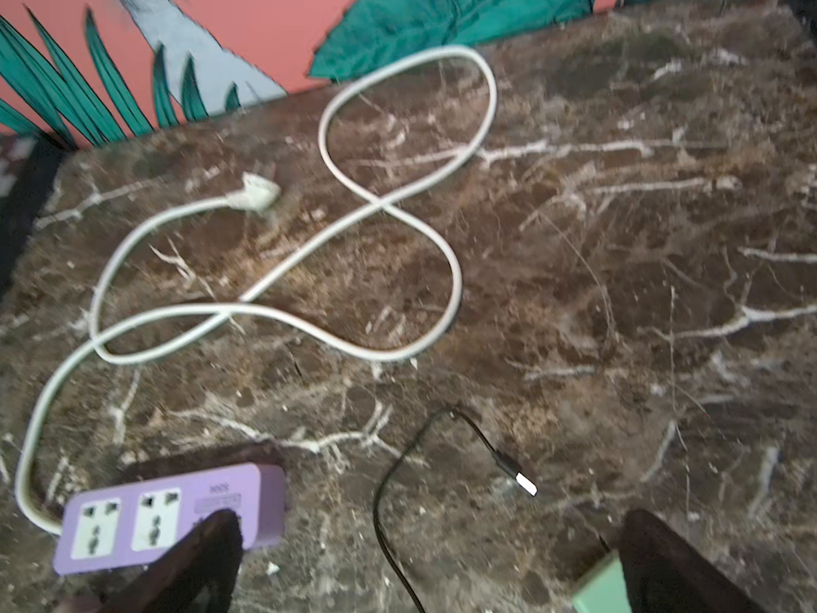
I need to line up with the marble. How far sideways? [cm] Answer in JSON. Positive means left.
Answer:
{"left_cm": -19.3}
I need to know whether the purple power strip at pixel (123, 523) is less than 20 centimetres from the hand's fingertips. Answer in JSON.
Answer:
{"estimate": false}
How deep is the marble relative to the fingertips, in the gripper's pointing direction? [cm] Answer in JSON.
Answer:
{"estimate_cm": 16.3}
